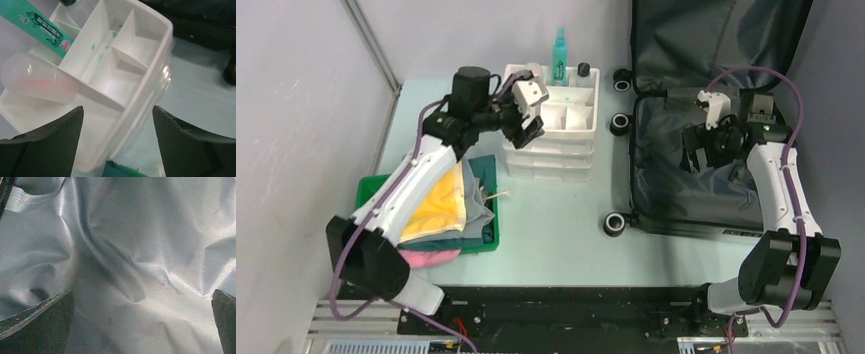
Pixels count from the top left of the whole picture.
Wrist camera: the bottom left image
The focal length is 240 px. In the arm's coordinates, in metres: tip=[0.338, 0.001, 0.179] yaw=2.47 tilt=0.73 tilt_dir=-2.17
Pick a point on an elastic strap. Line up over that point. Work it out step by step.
Elastic strap: at (31, 197)
Going straight down, the gripper lands at: (152, 263)
Offset right in the image ~ -0.103 m
Offset up in the image ~ 0.070 m
Image right, in the arm's axes = (cos(yaw), sin(yaw)) = (cos(2.47), sin(2.47)) = (-0.783, 0.622)
Image up, in the arm's axes = (-sin(yaw), cos(yaw)) = (-0.622, -0.783)
Move = offset right * image right + offset up * image up = -0.103 * (-0.783, 0.622) + 0.070 * (-0.622, -0.783) = (0.037, -0.119) m
Goal = tip + move = (0.338, 0.001) + (0.037, -0.119) = (0.375, -0.118) m
Distance to move = sqrt(0.037**2 + (-0.119)**2) = 0.125 m
Already lined up (within 0.02 m)? 0.125 >= 0.02, so no
